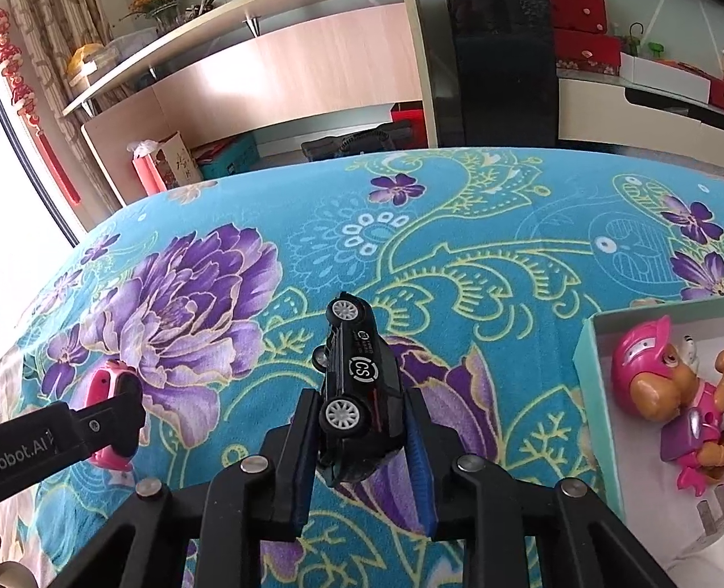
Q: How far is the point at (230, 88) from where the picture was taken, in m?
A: about 1.206 m
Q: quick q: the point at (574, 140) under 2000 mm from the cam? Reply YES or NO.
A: YES
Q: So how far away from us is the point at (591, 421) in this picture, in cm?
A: about 11.1 cm
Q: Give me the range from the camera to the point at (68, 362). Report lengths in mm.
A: about 207 mm
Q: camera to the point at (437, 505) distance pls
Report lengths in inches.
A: about 2.6 in
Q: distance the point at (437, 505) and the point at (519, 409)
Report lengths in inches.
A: about 3.3 in
